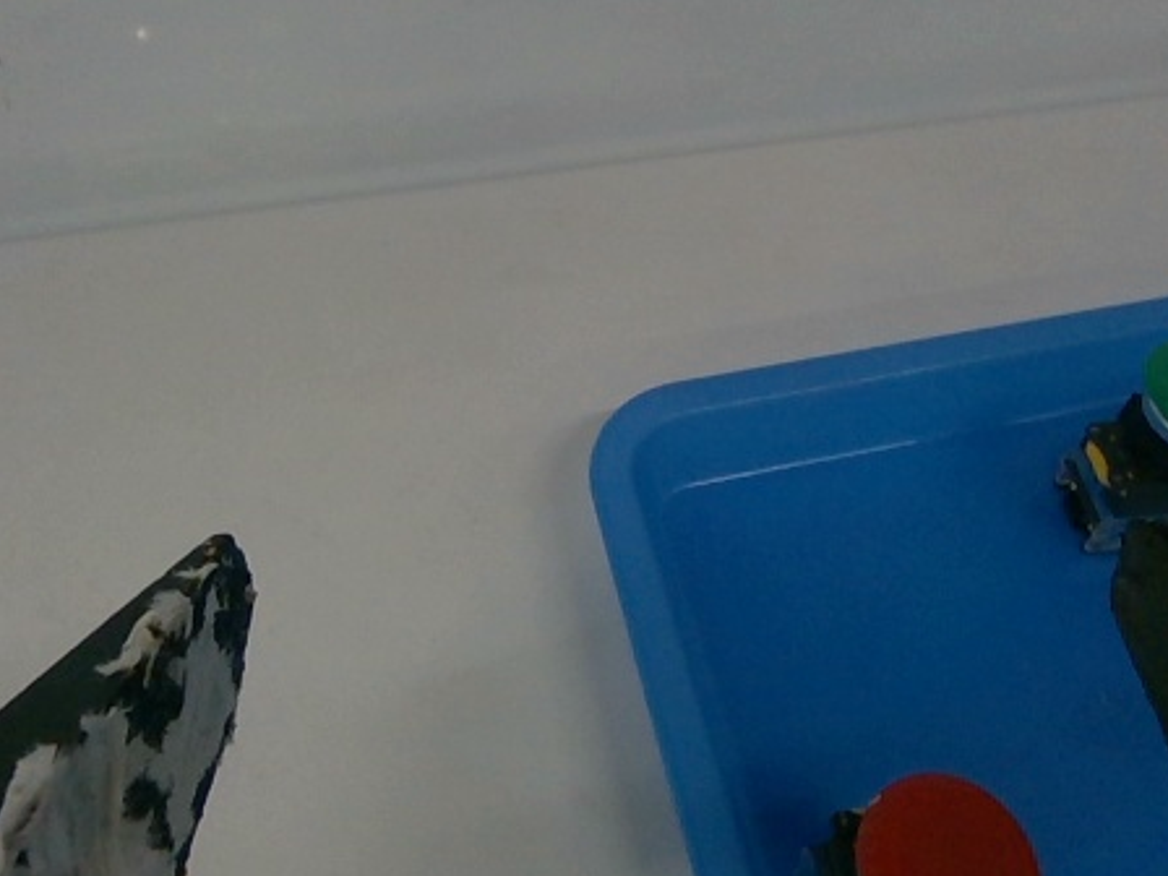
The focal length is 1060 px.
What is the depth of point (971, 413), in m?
0.373
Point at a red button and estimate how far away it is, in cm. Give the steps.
Position in the image: (947, 864)
Opposite edges: (856, 852), (1033, 852)
Size in the image = 1033 - 856 = 177 px
Actual size: about 3.7 cm
Distance = focal length * actual size / size in the image = 1060 * 3.7 / 177 = 22.2 cm
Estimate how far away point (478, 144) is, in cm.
47.7
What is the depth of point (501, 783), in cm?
29.5
